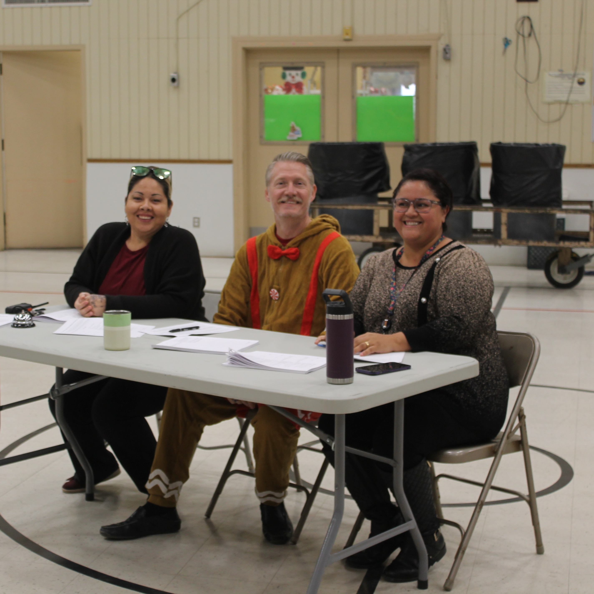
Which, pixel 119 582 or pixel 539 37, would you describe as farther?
pixel 539 37

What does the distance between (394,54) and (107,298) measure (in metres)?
7.79

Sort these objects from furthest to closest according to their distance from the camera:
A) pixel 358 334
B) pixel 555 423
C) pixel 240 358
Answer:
pixel 555 423
pixel 358 334
pixel 240 358

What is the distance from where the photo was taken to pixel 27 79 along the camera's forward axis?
416 inches

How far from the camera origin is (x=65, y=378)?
2736mm

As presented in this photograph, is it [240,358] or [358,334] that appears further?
[358,334]

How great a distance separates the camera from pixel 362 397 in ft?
5.23

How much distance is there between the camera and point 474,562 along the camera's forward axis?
7.22ft

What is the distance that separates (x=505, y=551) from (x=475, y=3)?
27.0 feet

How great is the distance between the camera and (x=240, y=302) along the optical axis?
8.80ft

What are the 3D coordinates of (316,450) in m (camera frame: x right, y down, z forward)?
(0.07, 0.52, 2.53)

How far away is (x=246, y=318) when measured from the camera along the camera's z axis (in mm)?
2713

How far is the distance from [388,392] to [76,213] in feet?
33.9

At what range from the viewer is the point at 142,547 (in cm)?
230

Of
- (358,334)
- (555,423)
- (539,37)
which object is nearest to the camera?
(358,334)

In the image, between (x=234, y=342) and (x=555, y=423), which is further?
(x=555, y=423)

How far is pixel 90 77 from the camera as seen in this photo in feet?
32.7

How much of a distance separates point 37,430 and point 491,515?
1.99m

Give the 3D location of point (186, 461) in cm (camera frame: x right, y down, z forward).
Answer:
(-35, 52, 237)

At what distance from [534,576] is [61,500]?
5.30ft

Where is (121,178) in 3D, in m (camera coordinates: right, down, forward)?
(-2.36, -1.60, 10.11)

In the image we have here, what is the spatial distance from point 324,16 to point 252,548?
8303 millimetres

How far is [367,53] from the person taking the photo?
31.2 ft
